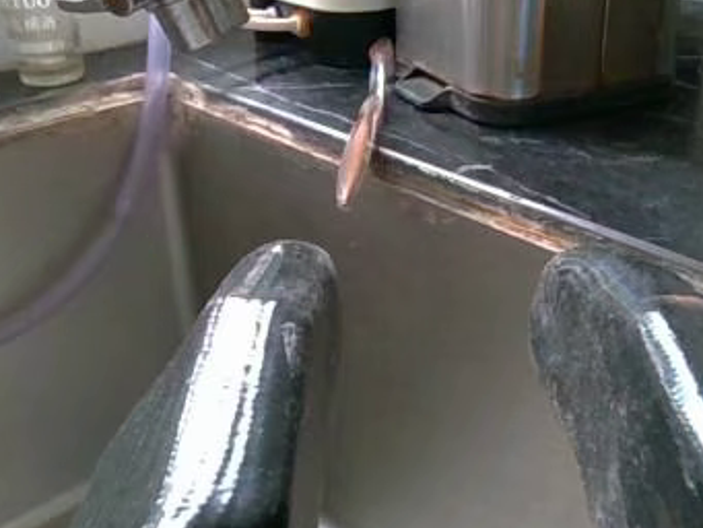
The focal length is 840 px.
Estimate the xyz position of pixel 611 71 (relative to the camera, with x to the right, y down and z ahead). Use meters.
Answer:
(0.113, -0.084, 0.353)

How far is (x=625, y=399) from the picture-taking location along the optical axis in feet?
0.240

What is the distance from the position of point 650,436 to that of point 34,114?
386mm

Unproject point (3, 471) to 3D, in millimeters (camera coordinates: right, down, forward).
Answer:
(-184, 108, 454)

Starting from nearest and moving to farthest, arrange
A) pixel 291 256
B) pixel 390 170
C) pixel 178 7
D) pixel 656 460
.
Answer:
pixel 656 460 → pixel 291 256 → pixel 178 7 → pixel 390 170

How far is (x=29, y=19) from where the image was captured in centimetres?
40.8

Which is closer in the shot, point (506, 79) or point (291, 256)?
point (291, 256)

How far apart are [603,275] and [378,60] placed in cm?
32.9

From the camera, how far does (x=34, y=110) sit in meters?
0.401

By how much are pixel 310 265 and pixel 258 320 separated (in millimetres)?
16

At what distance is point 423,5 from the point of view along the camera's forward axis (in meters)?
0.372

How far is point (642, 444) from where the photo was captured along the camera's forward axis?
69 millimetres

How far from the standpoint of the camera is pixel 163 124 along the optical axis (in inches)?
17.32

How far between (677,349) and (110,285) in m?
0.421

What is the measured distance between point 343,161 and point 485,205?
0.201ft

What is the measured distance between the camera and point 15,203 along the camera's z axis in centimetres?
41.1

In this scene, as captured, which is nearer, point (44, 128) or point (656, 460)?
point (656, 460)

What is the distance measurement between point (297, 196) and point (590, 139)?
130 mm

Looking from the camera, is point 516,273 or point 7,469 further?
point 7,469

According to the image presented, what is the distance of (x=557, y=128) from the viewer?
1.121 ft

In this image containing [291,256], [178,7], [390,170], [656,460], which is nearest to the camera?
[656,460]

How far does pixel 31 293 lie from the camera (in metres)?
0.431

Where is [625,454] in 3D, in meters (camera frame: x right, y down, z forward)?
(0.024, 0.017, 0.073)
